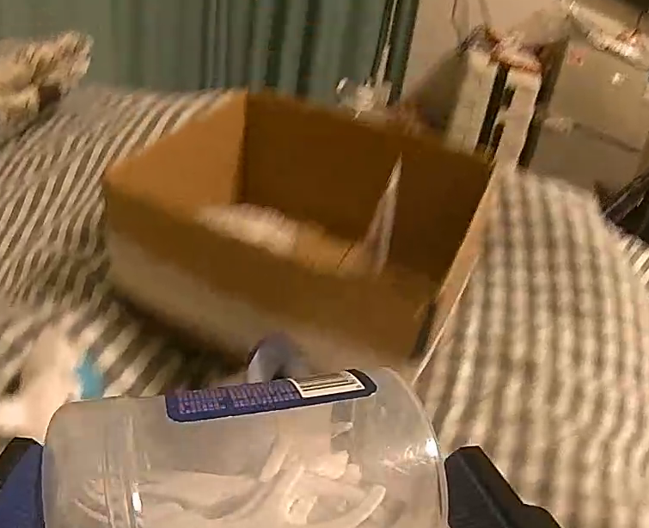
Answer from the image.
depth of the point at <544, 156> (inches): 68.1
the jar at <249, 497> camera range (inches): 3.8
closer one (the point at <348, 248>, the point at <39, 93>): point at <348, 248>
